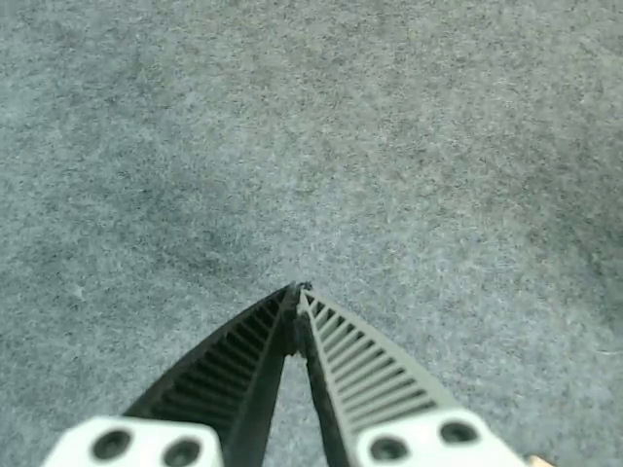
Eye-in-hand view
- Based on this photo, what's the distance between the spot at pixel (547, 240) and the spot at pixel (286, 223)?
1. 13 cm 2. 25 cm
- 1. 13 cm
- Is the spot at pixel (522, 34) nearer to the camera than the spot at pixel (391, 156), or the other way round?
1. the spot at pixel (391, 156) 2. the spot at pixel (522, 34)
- 1. the spot at pixel (391, 156)
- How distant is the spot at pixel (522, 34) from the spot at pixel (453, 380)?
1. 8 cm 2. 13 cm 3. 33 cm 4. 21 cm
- 4. 21 cm
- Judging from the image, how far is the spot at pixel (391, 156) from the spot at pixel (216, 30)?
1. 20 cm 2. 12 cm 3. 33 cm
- 2. 12 cm
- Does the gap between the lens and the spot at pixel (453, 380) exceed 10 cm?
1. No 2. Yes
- 2. Yes
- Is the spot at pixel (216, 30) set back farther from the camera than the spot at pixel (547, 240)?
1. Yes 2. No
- 1. Yes
